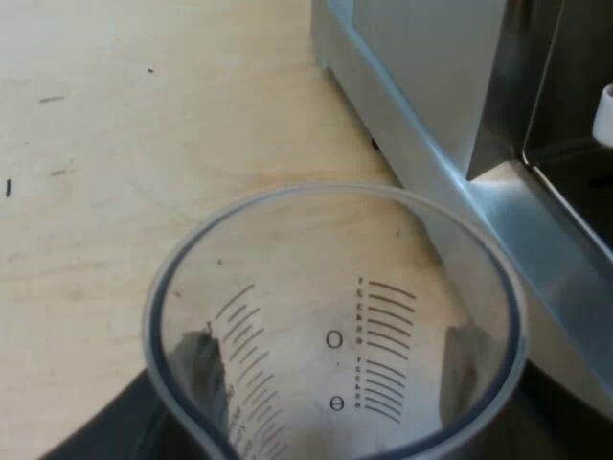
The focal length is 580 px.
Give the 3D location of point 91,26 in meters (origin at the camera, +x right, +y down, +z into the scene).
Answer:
(-0.137, -0.134, 0.360)

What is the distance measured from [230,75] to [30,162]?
0.116 m

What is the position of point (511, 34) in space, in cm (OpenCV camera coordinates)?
(5.6, -5.9, 16.5)

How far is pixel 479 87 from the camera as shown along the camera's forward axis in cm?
18.0

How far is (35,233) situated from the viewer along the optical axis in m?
0.247

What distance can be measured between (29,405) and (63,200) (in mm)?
99

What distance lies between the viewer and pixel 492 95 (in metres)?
0.178

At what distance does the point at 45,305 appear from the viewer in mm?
223

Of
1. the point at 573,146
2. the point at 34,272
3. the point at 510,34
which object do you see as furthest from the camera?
the point at 34,272

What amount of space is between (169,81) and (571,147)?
0.215 m

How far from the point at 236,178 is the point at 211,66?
0.096 metres

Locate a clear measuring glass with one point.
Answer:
(334, 326)

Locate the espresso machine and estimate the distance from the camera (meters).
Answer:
[431, 114], 0.213 meters

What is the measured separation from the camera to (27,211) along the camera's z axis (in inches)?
10.03

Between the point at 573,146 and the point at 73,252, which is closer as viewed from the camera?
the point at 573,146

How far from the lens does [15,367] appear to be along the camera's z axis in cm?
20.5

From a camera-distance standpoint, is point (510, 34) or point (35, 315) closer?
point (510, 34)

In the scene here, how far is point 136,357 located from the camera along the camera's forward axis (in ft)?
0.685

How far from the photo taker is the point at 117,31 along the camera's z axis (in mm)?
356
